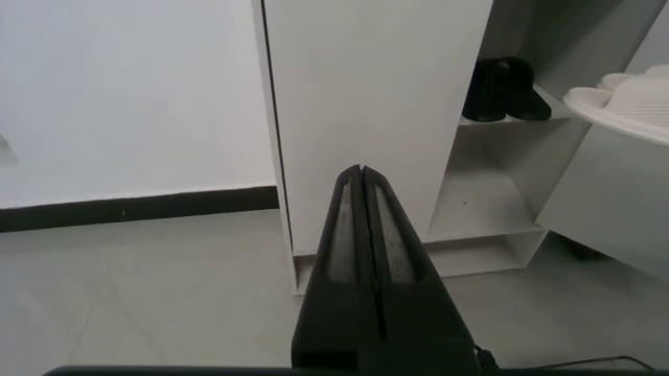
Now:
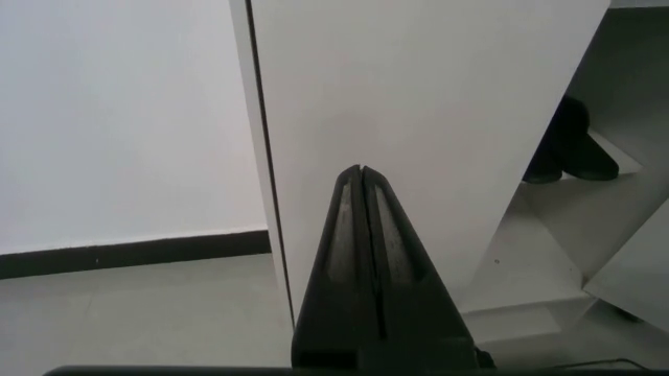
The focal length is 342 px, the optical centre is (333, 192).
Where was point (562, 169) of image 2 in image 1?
[506, 112]
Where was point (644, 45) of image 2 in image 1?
[568, 16]
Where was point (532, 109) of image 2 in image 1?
[460, 46]
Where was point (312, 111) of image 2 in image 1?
[309, 41]
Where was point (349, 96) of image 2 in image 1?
[333, 31]
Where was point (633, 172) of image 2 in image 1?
[565, 118]
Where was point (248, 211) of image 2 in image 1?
[259, 168]
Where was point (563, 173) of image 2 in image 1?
[507, 115]
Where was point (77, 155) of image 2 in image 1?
[115, 114]
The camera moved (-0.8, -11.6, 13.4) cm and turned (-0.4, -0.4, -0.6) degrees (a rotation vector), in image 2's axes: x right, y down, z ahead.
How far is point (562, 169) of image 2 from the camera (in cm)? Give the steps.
Match in image 1: (506, 112)
Lens distortion: small
Corrected for the turn = (506, 112) rotated by (0.4, 0.4, 0.6) degrees = (510, 111)
Parallax in y = 111 − 169 = -58 px
Pixels from centre = 111 − 192 = -81 px
Depth = (focal length × move down − pixels from centre × move ahead) ÷ parallax = (342 × (-11.6) − (-81) × 13.4) ÷ (-58) = (-3967.2 − (-1085.4)) ÷ (-58) = -2881.8 ÷ (-58) = 49.7 cm
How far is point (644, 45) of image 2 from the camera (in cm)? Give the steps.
Match in image 1: (568, 16)
Lens distortion: small
Corrected for the turn = (568, 16) rotated by (0.4, 0.4, 0.6) degrees = (574, 15)
Parallax in x = 574 − 644 = -70 px
Pixels from centre = 574 − 333 = 241 px
Depth = (focal length × move right − pixels from centre × move ahead) ÷ parallax = (342 × (-0.8) − 241 × 13.4) ÷ (-70) = (-273.6 − 3229.4) ÷ (-70) = -3503 ÷ (-70) = 50.0 cm
